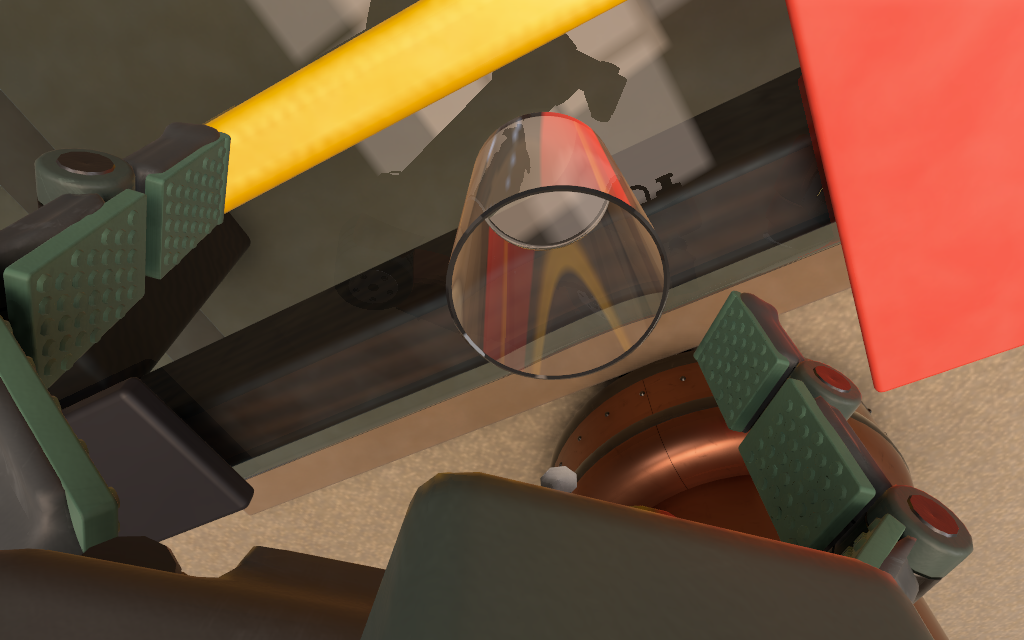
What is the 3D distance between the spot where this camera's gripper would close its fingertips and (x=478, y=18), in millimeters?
116

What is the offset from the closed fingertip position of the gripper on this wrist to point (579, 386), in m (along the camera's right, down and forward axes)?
(0.108, 0.118, 0.762)

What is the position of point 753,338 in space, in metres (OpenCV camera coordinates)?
(0.063, 0.005, 0.161)

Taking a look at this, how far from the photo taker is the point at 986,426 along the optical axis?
100.6 cm

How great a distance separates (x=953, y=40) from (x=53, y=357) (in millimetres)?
328

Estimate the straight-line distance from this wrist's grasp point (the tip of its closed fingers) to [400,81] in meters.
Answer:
0.115

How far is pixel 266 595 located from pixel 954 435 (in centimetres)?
123.2

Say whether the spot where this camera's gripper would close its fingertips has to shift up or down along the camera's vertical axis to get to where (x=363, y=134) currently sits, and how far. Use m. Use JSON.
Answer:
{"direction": "up", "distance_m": 0.061}

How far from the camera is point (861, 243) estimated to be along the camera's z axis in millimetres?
310

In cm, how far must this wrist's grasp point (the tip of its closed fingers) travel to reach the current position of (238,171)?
15.4

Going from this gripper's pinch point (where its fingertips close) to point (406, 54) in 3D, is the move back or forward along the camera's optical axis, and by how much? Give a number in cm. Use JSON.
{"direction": "forward", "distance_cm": 7.1}

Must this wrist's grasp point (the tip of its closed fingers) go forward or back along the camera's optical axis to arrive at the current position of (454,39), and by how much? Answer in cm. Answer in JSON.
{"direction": "forward", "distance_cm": 6.8}

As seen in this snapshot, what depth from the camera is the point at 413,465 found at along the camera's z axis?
1046 millimetres

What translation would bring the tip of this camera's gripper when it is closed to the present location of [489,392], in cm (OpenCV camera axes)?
(-2.7, 12.7, 76.7)

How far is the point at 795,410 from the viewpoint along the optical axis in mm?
138

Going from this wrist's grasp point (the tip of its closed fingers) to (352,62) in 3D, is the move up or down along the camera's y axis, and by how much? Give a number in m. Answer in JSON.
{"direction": "up", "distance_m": 0.084}

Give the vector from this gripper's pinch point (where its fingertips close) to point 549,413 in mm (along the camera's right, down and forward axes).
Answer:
(66, 166, 814)

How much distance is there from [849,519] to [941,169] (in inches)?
9.53

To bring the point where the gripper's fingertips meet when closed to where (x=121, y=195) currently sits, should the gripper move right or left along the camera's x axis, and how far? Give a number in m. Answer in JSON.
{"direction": "left", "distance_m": 0.066}

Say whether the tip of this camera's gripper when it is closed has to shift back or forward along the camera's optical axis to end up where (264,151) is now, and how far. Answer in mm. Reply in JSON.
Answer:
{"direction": "forward", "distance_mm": 92}
